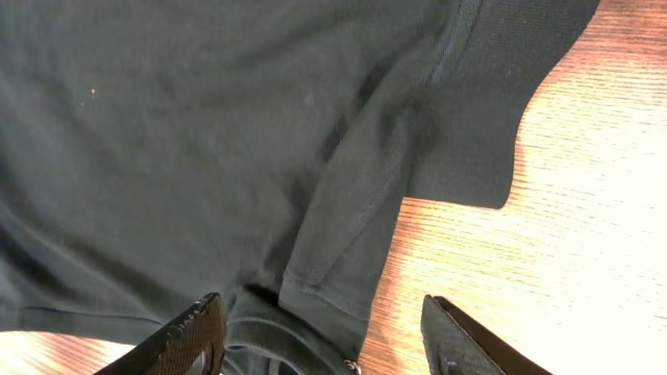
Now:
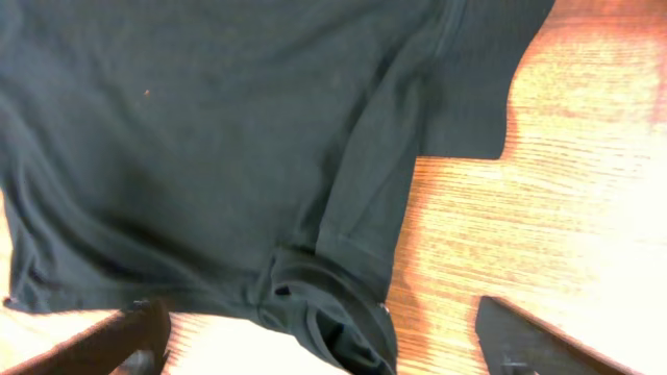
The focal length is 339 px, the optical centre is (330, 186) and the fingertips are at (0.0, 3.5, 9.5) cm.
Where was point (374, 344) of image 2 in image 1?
out of view
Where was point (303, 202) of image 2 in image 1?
[269, 235]
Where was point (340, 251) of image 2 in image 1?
[306, 305]
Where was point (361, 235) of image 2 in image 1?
[331, 288]
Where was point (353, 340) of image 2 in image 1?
out of view
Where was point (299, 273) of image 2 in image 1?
[256, 331]
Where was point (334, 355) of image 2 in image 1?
out of view
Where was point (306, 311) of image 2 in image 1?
[269, 362]
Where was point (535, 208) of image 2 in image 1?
[539, 268]
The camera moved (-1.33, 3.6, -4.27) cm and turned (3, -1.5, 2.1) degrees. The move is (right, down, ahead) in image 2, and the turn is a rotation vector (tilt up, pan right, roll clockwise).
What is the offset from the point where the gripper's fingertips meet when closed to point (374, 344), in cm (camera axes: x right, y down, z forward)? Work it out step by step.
In image 1: out of view, so can't triangulate
Estimated depth: about 23.6 cm
Right of the camera = (x - centre x) * depth / focal length = (374 - 330) * 23.6 / 339 = 3.1 cm
Down from the camera = (y - centre y) * depth / focal length = (344 - 186) * 23.6 / 339 = 11.0 cm
From the fingertips = (right, down, depth) - fingertips = (3.1, 11.0, 23.6) - (0.0, 3.5, 9.5) = (3.1, 7.5, 14.1) cm
Would the fingertips close on that exact spot? no
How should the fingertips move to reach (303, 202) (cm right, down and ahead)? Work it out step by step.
In image 1: (269, 235)
Lens distortion: small
Without the rotation = (269, 235) rotated by (-3, 1.5, -2.1) degrees = (280, 255)
Shift in y = 255 - 202 = 53 px
Pixels from centre = 255 - 186 = 69 px
Depth = (focal length * move down - pixels from centre * move ahead) / shift = (339 * 3.6 - 69 * (-4.27)) / 53 = (1220.4 - (-294.63)) / 53 = 1515.03 / 53 = 28.6 cm
Right of the camera = (x - centre x) * depth / focal length = (303 - 330) * 28.6 / 339 = -2.3 cm
Down from the camera = (y - centre y) * depth / focal length = (202 - 186) * 28.6 / 339 = 1.3 cm
From the fingertips = (right, down, depth) - fingertips = (-2.3, 1.3, 28.6) - (0.0, 3.5, 9.5) = (-2.3, -2.2, 19.1) cm
Would the fingertips close on that exact spot? no
